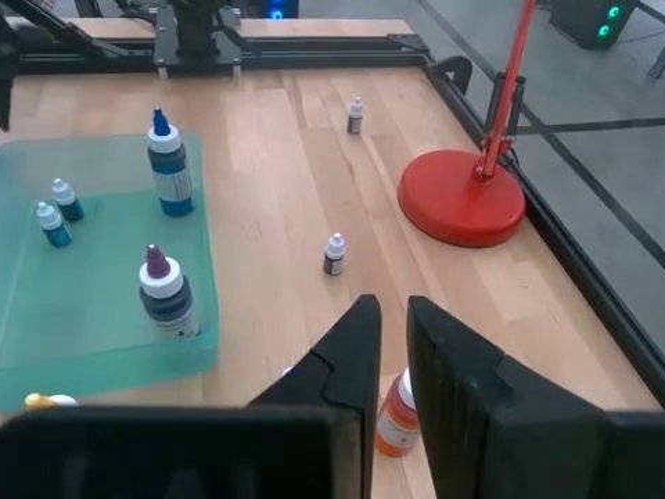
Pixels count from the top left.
> How far back from the lens is the orange bottle at (398, 416)? (in cm) Roughly is fine.
30
> Could you tell me the width of the larger blue bottle at (166, 153)? (in cm) Roughly is fine.
3
